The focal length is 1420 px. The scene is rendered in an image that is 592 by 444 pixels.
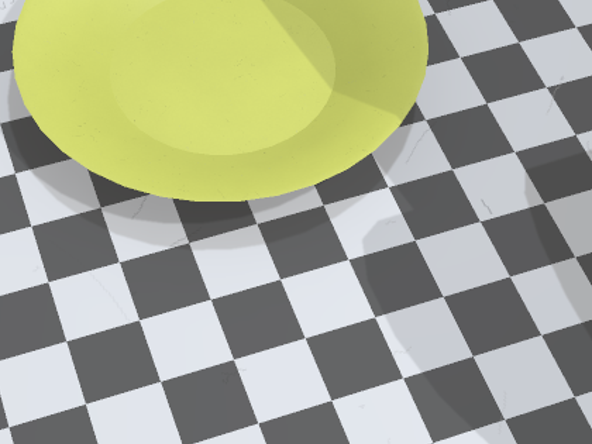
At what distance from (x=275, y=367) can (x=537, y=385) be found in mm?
80

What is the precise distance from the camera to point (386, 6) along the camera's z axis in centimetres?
50.5

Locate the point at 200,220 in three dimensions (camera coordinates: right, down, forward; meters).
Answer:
(-0.031, 0.000, 0.467)

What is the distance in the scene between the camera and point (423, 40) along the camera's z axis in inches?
19.29

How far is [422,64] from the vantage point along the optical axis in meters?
0.483

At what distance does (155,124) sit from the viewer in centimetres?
48.6

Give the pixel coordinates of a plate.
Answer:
(220, 50)

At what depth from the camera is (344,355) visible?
1.433 feet

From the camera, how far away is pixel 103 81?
49.6 centimetres

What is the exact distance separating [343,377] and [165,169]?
0.091 m

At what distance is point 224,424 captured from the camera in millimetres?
422

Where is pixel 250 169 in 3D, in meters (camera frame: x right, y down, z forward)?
(-0.015, -0.017, 0.465)

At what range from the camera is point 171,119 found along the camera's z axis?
48.7 cm
